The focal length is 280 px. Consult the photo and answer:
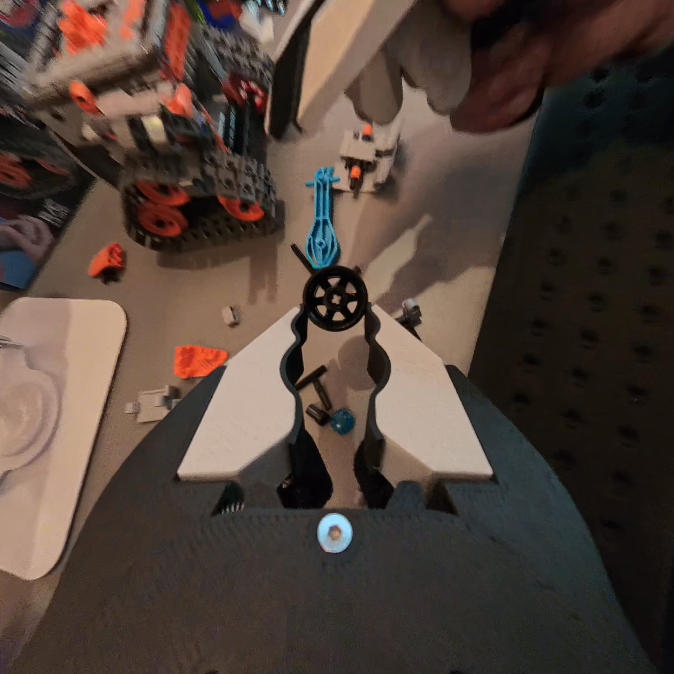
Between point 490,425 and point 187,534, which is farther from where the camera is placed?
point 490,425

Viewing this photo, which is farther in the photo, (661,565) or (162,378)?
(162,378)

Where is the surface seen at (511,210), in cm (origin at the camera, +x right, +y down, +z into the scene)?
(12.2, -8.8, 19.7)

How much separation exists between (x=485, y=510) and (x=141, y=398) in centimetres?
25.7

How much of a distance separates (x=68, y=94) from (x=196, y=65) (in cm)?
9.2

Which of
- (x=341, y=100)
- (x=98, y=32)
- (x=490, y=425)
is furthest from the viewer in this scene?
(x=341, y=100)

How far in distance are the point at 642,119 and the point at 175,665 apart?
298 mm

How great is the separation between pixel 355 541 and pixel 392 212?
0.22m

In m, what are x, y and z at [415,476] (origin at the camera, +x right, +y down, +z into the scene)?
(0.018, 0.032, 0.064)

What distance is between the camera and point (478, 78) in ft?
0.45

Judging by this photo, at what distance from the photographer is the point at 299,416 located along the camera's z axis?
0.248 ft

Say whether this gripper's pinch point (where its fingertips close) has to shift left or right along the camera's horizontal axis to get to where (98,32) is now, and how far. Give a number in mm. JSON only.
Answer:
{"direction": "left", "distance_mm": 139}

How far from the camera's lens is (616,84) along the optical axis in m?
0.18

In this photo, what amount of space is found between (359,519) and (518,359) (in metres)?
0.14

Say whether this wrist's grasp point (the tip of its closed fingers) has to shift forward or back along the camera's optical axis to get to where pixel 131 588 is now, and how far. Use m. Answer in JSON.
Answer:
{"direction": "back", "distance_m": 0.109}

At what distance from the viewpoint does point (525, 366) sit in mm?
154

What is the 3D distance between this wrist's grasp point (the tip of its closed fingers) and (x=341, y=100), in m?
0.23

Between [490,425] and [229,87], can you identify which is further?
[229,87]

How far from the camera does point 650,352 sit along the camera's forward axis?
0.14 meters

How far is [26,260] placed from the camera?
0.952 ft

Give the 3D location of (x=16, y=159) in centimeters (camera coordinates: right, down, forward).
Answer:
(-29.5, -16.3, 26.0)

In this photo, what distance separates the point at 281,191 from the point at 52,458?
0.984 ft

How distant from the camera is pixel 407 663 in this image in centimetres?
3.7

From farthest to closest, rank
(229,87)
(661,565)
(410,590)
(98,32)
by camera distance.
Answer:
(229,87) > (98,32) > (661,565) > (410,590)

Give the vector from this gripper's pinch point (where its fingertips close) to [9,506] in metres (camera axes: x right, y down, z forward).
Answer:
(-0.275, 0.157, 0.086)

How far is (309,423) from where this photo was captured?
0.20m

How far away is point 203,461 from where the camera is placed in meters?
0.07
